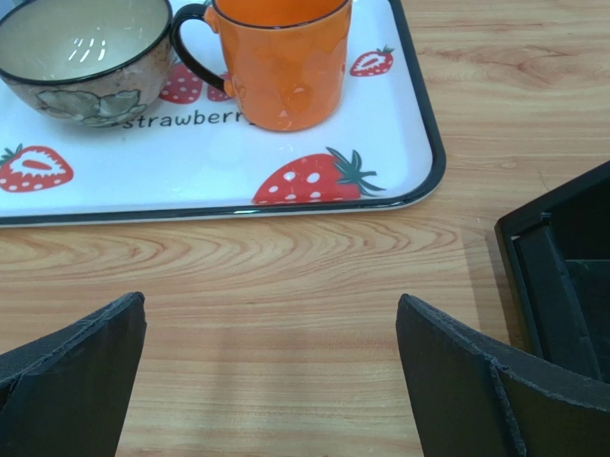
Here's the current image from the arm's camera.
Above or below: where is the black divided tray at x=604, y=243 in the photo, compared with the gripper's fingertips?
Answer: above
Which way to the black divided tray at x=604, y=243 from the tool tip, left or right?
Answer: right
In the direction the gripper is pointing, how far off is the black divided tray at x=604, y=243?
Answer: 3.3 in
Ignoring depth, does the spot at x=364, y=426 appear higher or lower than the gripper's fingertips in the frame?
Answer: lower
